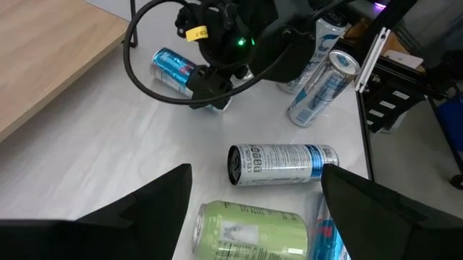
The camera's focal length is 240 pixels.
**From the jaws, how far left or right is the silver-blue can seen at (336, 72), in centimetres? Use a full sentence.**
In the left-right direction, the silver-blue can seen at (336, 72) is displaced from the claw by 14.1 cm right.

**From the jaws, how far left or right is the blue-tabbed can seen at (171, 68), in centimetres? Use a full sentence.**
In the left-right direction, the blue-tabbed can seen at (171, 68) is displaced from the claw by 10.9 cm left.

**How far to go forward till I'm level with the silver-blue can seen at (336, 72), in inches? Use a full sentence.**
Projected onto the approach axis, the distance from the fingertips to the silver-blue can seen at (336, 72) comes to 10.1 in.

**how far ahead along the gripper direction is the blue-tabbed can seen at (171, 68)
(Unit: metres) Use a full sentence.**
The gripper's remaining advance to be level with the blue-tabbed can seen at (171, 68) is 0.281 m.

